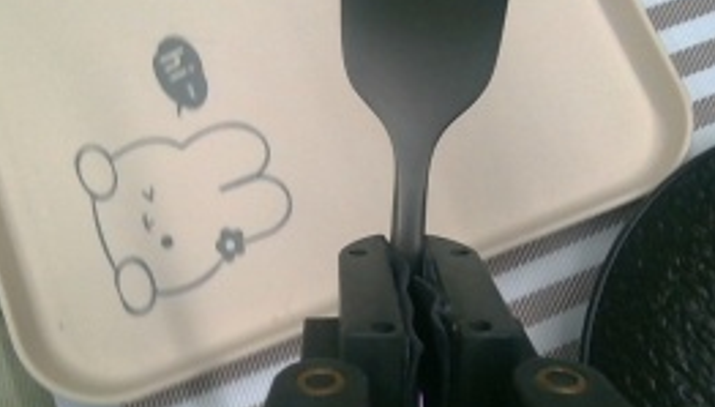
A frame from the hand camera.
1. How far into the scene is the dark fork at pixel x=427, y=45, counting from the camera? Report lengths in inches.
Estimated at 3.8in.
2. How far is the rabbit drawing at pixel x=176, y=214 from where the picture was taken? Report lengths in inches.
Close to 8.9in.
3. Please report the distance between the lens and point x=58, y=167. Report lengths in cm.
The depth is 22.7cm.
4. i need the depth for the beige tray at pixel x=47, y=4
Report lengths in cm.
About 24.3cm from the camera.
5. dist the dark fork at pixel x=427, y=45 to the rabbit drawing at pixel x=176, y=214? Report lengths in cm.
That's roughly 15.4cm.
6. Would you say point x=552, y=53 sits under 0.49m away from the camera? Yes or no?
Yes
